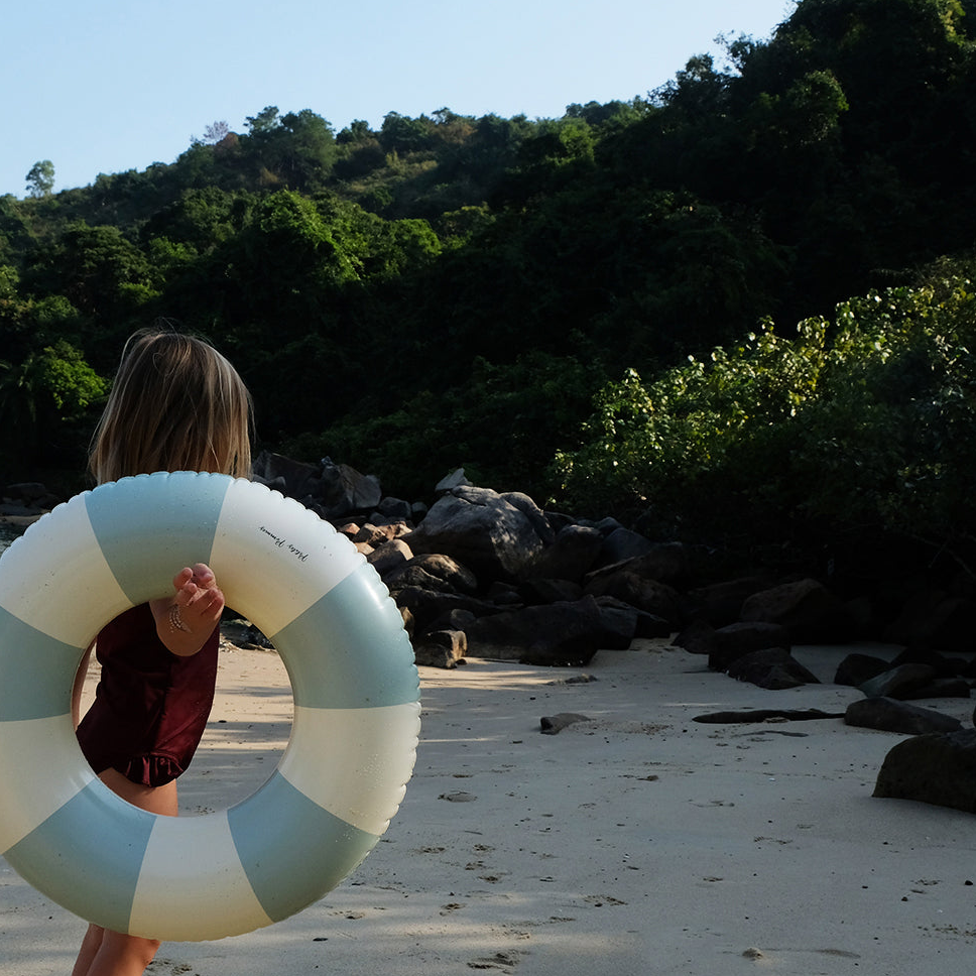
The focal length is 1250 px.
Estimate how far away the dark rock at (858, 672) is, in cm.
715.6
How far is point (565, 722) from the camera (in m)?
5.926
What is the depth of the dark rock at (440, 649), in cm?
887.5
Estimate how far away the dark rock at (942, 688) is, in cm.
650.0
